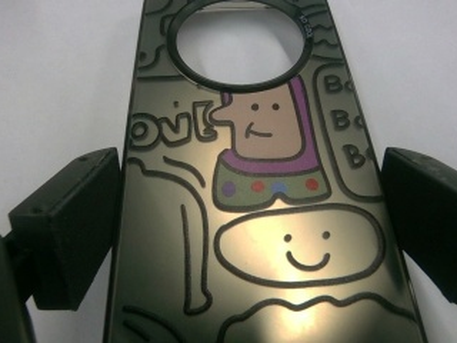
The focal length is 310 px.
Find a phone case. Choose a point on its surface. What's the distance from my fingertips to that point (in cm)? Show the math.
Where the fingertips would meet: at (252, 189), depth ≈ 11.2 cm
Phone case: at (259, 259), depth ≈ 7.2 cm
Ahead = object depth - fingertip depth = 7.2 - 11.2 = -4.0 cm
Right of the fingertips ≈ -0.2 cm
Down from the fingertips ≈ 1.4 cm
Distance = sqrt(ahead^2 + right^2 + down^2) = sqrt((-4.0)^2 + (-0.2)^2 + 1.4^2) = 4.2 cm
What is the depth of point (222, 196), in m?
0.08
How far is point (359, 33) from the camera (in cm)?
13.6
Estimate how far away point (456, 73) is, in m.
0.13
